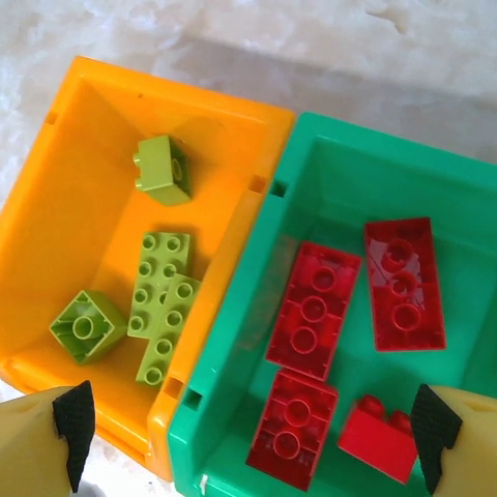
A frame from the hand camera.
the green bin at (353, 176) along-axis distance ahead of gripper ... 11 cm
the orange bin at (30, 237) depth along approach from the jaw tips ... 12 cm
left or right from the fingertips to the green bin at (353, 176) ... right
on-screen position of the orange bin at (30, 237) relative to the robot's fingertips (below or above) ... above
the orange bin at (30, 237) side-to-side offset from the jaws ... left: 11 cm
